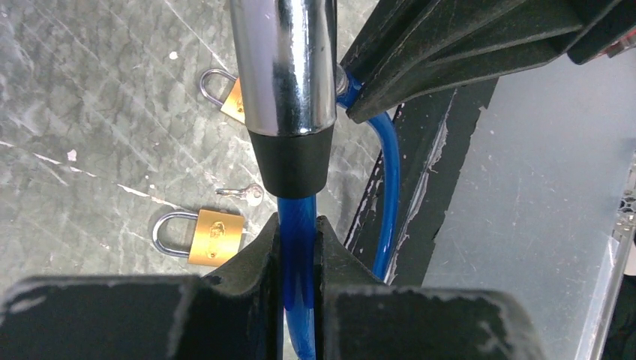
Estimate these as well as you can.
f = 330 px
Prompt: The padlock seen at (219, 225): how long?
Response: 7 centimeters.

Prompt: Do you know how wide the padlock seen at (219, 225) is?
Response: 5 centimeters.

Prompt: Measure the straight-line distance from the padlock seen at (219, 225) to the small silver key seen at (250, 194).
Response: 4 centimeters.

